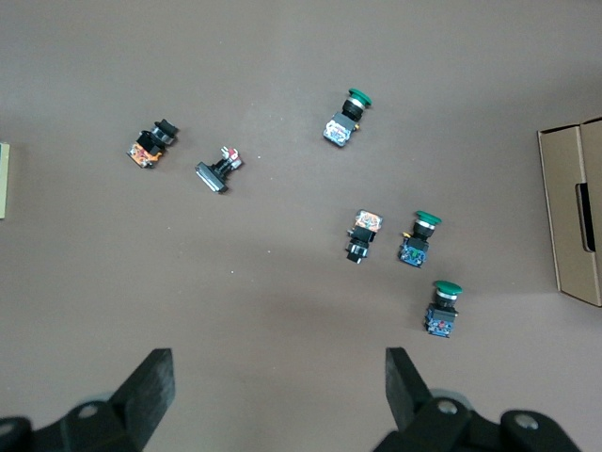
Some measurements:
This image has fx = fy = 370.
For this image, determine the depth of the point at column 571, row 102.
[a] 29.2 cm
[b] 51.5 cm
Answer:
b
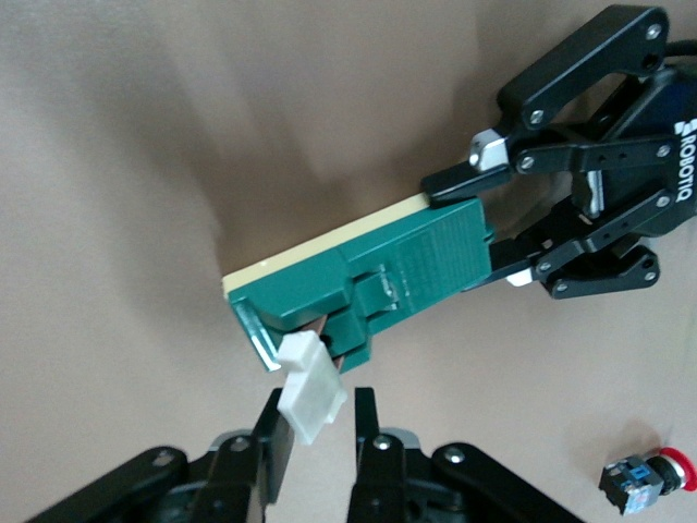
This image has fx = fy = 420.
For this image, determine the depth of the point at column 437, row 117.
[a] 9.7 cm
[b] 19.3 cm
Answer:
b
